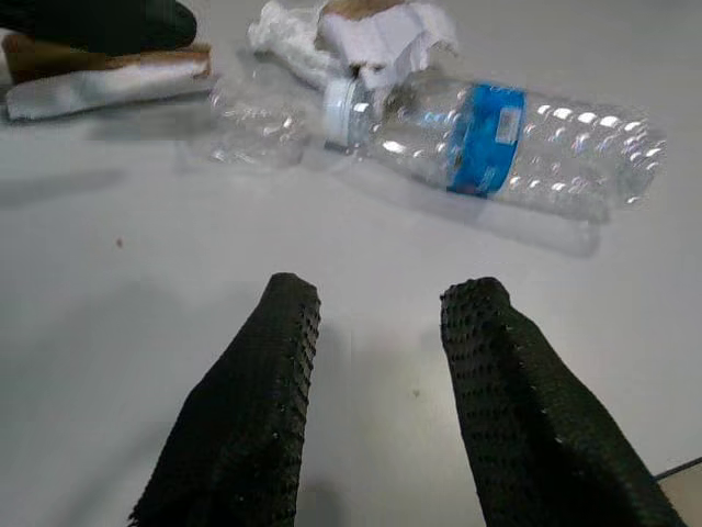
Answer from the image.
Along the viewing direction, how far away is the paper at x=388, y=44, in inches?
10.1 inches.
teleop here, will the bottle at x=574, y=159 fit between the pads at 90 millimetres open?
Yep.
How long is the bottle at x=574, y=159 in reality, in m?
0.153 metres.
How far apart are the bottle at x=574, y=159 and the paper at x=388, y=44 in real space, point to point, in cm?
12.4 centimetres.
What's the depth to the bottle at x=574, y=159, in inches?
8.0 inches.
